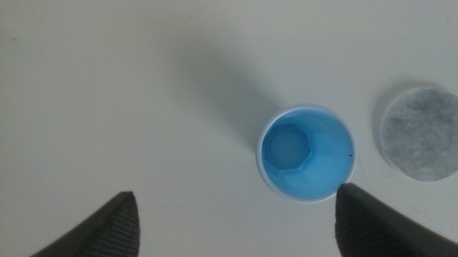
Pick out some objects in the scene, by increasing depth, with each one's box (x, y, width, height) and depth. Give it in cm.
- gray round disc: [379, 89, 79, 92]; 31.2 cm
- blue plastic cup: [256, 105, 100, 98]; 31.3 cm

